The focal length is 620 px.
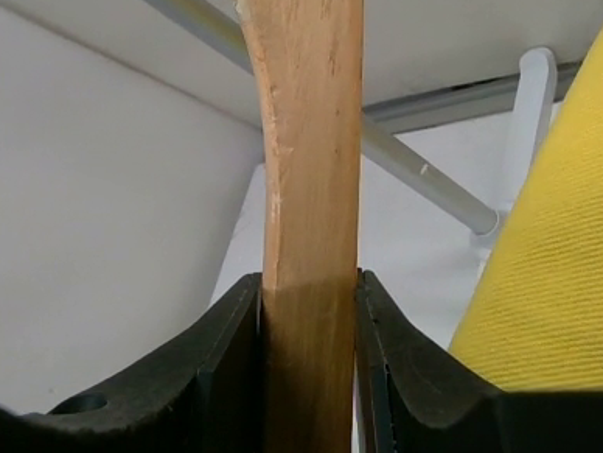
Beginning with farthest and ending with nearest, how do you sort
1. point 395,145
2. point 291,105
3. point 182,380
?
point 395,145 → point 291,105 → point 182,380

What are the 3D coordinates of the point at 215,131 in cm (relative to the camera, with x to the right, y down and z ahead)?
(-13.2, -14.7, 95.2)

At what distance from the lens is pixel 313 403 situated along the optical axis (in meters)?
0.12

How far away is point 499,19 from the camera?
0.55 metres

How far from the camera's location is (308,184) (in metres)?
0.12

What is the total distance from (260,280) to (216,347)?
0.04 meters

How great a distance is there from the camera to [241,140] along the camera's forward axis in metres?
0.98

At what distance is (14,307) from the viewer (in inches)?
32.37

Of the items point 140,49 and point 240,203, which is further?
point 240,203

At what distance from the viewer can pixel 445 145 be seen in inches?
25.59

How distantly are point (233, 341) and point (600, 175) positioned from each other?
90mm

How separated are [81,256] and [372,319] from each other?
0.82m

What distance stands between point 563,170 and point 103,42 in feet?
2.64

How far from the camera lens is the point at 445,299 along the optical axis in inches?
22.43

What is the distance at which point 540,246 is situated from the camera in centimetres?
14.0

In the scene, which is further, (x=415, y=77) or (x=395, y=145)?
(x=415, y=77)

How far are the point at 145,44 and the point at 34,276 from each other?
0.34 m

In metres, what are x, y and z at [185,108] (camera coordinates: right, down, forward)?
(-0.172, -0.177, 0.922)

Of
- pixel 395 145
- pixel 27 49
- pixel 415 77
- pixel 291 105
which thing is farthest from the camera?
pixel 27 49

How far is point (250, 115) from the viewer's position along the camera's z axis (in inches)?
37.45

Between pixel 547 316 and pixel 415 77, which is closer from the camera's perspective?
pixel 547 316

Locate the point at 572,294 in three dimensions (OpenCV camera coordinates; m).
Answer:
(0.058, 0.015, 0.129)

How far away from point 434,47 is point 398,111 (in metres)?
0.12
